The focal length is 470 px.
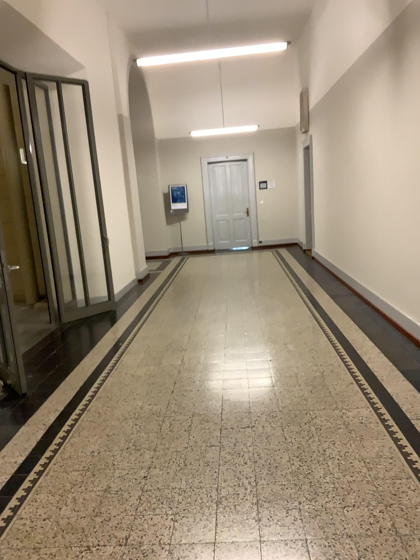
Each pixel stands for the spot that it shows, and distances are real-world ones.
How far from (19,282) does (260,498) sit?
2592mm

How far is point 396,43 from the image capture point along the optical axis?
4.38 m

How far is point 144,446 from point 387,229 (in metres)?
3.38

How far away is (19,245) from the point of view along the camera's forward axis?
389cm

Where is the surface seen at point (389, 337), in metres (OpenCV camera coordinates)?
(1.74, 0.61, 4.51)

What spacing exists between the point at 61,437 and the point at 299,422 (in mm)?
1574

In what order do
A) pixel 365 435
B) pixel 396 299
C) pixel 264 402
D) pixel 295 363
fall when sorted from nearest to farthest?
pixel 365 435 < pixel 264 402 < pixel 295 363 < pixel 396 299

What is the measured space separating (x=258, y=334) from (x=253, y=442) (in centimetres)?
211

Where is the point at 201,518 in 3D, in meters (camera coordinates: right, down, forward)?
(-0.04, 1.17, 2.24)

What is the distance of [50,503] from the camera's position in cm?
243

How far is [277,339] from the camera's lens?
4.75 metres

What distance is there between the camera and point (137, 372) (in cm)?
414

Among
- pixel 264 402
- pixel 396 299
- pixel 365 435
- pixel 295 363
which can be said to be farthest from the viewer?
pixel 396 299

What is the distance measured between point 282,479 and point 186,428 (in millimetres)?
810

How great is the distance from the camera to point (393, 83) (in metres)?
4.50

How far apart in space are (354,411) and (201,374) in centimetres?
134

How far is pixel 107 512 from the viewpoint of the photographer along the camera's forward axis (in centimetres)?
233

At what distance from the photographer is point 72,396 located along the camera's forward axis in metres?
3.74

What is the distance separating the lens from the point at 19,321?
12.5 feet

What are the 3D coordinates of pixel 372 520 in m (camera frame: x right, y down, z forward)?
(0.74, 1.12, 2.13)

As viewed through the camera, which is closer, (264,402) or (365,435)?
(365,435)
